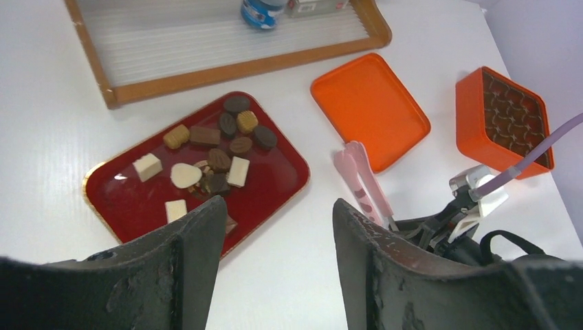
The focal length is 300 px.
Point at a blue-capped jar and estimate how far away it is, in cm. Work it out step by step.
Position in the image: (258, 17)
Edge pixels: (241, 14), (280, 14)
Apparent size = 280 − 241 = 39 px
Real size ≈ 6.1 cm
Distance from the camera = focal length × real size / apparent size = 300 × 6.1 / 39 = 46.9 cm
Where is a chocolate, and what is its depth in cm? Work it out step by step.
Position in the image: (264, 135)
Edge pixels: (255, 128), (273, 146)
Apparent size = √((273 − 255)² + (146 − 128)²) = 25 px
Real size ≈ 3.6 cm
Distance from the camera = focal length × real size / apparent size = 300 × 3.6 / 25 = 43.2 cm
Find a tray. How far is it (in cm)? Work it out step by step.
Position in the image: (375, 115)
Edge pixels: (340, 67), (404, 154)
Apparent size = √((404 − 340)² + (154 − 67)²) = 108 px
Real size ≈ 18.8 cm
Distance from the camera = focal length × real size / apparent size = 300 × 18.8 / 108 = 52.2 cm
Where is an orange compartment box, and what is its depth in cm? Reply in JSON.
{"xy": [500, 111], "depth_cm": 58.3}
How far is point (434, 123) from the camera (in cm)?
56.7
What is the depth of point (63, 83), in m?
0.354
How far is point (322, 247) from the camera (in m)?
0.406
